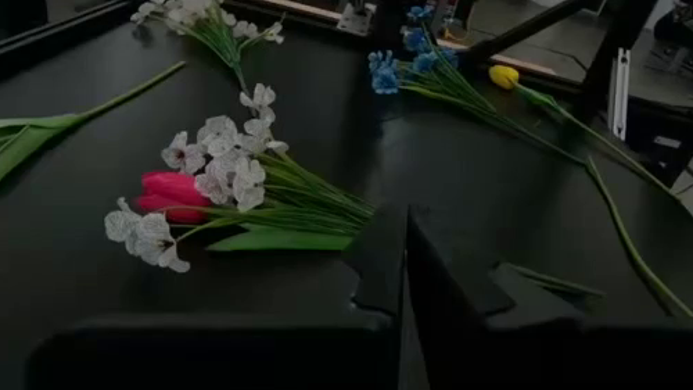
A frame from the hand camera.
How much left-right adjustment before the fingers are lined up with the red tulip in millimetres? A rough figure will do.
My estimate is 140 millimetres to the left.

Is the target, the broad leaf at (x=32, y=138), left or right of where the fingers are?
The broad leaf at (x=32, y=138)? left.

remaining gripper advance to the red tulip in millimetres? A rough figure will do.
It's 172 millimetres.

If we only count the gripper's forward direction, how far is the broad leaf at (x=32, y=138) from the fingertips in millimetres? A rough figure will do.
Something like 221 millimetres.

